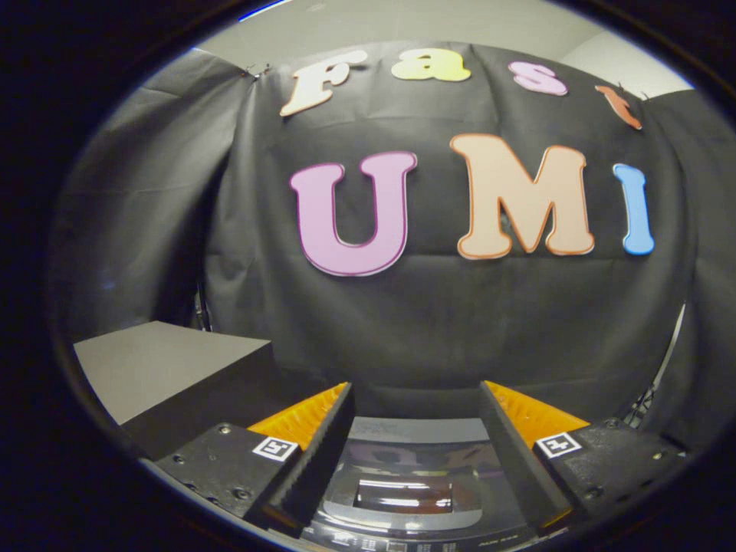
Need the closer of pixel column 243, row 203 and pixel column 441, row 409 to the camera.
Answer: Pixel column 441, row 409.
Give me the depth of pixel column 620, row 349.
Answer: 13.5 in.
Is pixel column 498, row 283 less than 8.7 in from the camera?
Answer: No.
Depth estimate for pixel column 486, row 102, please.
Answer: 14.6 in.
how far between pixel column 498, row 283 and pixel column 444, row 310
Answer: 4.7 in.
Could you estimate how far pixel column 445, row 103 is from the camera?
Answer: 15.5 in.
